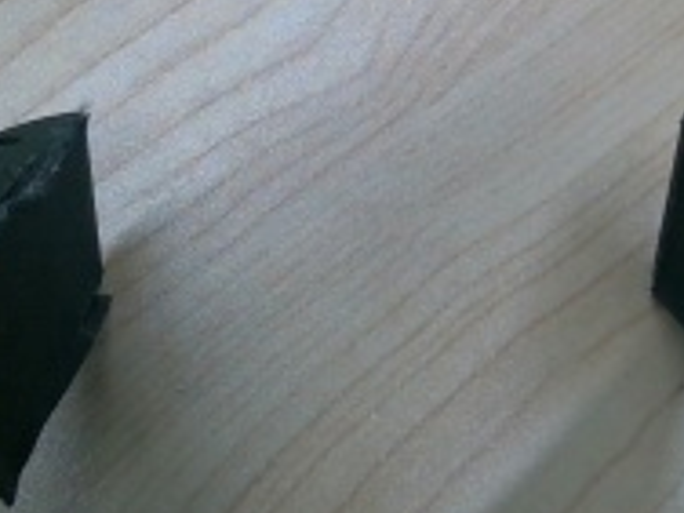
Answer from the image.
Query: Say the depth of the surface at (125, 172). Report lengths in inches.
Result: 4.2in
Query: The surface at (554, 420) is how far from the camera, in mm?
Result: 98mm
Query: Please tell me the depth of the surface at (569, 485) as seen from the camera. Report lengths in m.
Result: 0.096m
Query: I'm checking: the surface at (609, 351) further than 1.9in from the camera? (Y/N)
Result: Y
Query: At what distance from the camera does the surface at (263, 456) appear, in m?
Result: 0.096m
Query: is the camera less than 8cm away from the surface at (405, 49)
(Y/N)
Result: N
